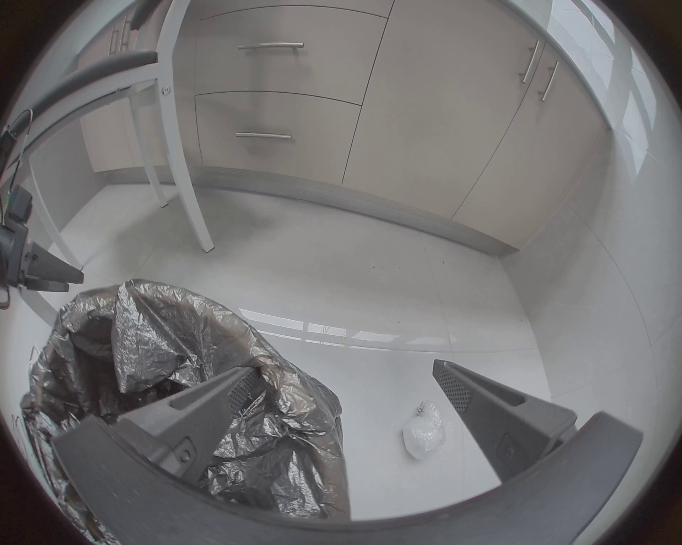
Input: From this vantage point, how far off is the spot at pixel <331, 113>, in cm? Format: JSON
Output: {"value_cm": 35.2}
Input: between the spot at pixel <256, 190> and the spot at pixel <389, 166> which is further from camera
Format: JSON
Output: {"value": "spot at pixel <256, 190>"}
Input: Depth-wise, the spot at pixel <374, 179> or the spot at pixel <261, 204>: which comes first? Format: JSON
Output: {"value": "spot at pixel <374, 179>"}
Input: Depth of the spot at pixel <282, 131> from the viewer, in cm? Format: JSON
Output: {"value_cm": 38.9}
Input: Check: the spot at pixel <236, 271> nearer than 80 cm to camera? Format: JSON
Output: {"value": true}
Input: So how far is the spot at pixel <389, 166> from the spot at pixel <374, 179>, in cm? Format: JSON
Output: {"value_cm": 5.5}
